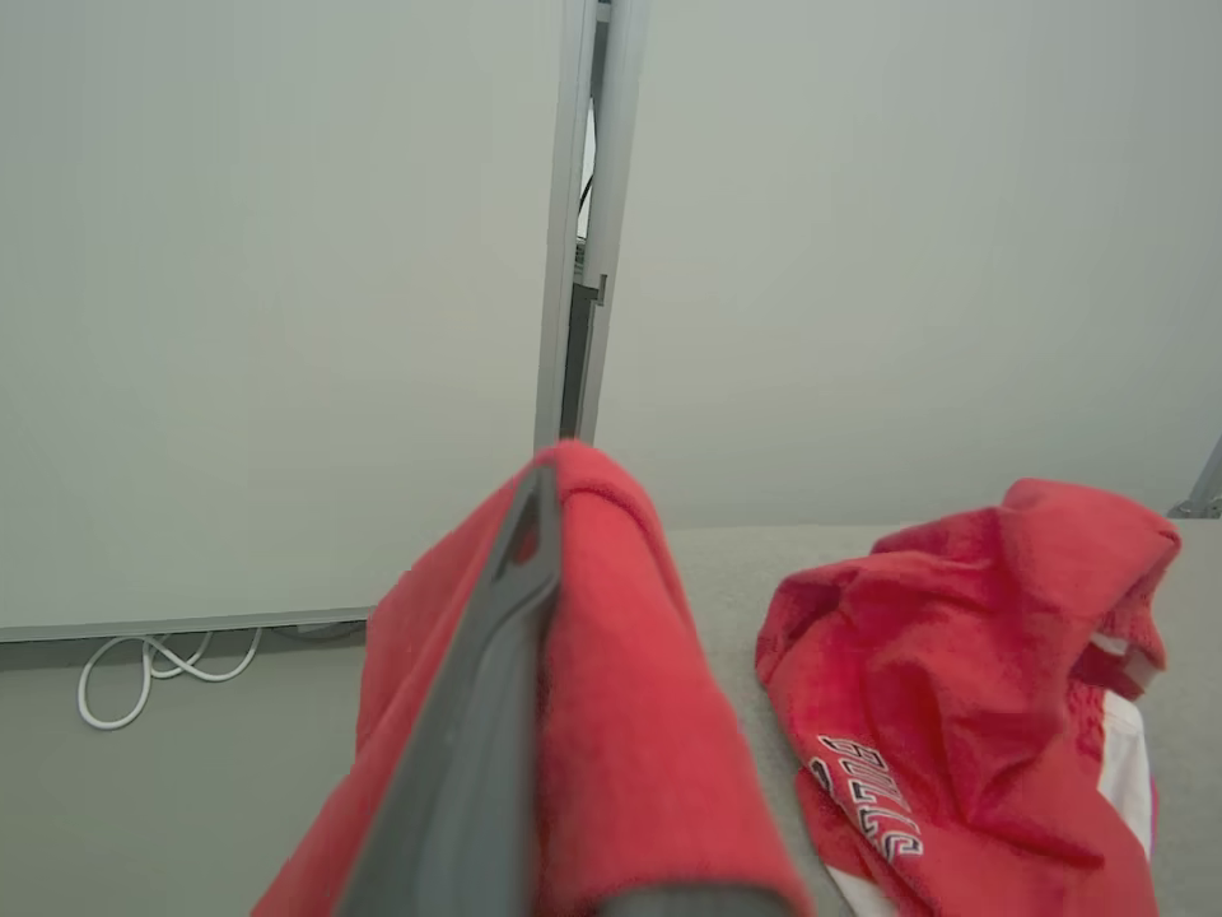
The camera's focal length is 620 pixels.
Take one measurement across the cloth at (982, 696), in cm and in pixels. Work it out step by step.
Physical size ≈ 15.8 cm
Edges: (768, 693), (1131, 699)
Apparent size = √((1131 − 768)² + (699 − 693)²) = 363 px
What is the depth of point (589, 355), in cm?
70.6
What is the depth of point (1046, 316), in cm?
80.6
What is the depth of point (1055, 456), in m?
0.920
